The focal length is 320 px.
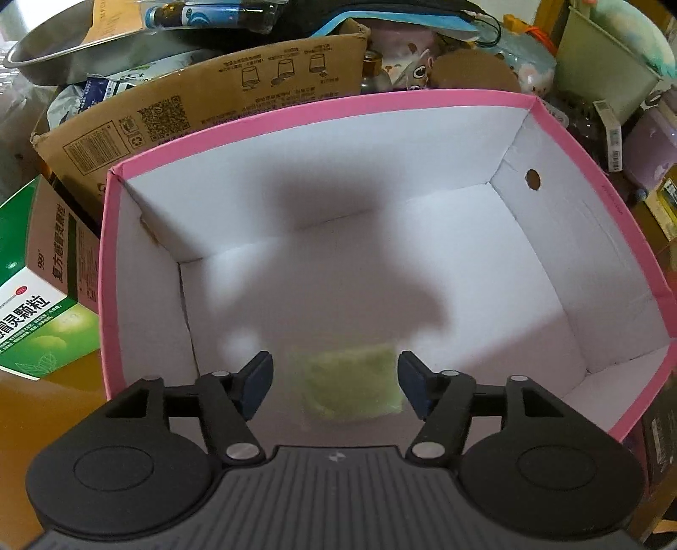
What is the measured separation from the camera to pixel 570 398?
178mm

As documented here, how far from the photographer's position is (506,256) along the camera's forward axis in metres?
0.229

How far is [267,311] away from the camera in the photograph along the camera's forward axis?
207 millimetres

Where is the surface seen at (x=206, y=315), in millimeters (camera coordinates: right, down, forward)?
(-89, 22, 204)

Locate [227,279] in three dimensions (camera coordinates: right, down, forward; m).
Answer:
(-0.077, -0.003, 0.215)

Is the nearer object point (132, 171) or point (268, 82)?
point (132, 171)

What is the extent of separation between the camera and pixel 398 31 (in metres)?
0.244

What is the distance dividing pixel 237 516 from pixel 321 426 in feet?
0.482

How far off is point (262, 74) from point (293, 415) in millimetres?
208

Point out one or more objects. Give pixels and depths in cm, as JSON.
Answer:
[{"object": "pink-rimmed white cardboard box", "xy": [568, 143], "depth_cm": 15.7}]

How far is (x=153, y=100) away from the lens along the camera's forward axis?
0.139 meters

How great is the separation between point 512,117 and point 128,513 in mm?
273

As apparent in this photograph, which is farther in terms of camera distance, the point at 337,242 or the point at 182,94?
the point at 337,242

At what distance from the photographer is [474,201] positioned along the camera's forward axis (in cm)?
24.9

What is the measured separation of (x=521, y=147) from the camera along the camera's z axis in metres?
0.201

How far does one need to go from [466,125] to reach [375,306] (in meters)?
0.140

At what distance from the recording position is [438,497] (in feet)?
0.148

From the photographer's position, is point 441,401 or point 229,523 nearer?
point 229,523
